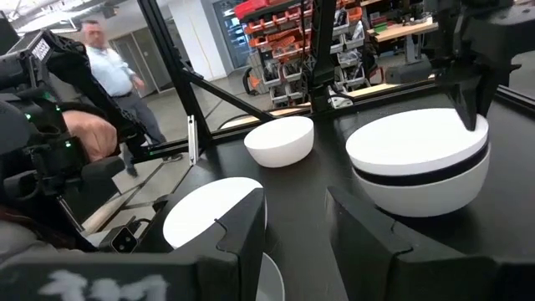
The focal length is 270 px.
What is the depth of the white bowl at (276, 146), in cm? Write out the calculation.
Actual span ≈ 13.9 cm
Edges: (250, 153), (313, 132)
Span in the image = √((313 − 250)² + (153 − 132)²) = 66 px
Distance = focal length × actual span / span in the image = 270 × 13.9 / 66 = 56.9 cm
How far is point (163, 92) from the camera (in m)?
4.935
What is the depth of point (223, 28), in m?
4.875
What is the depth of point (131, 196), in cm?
258.4
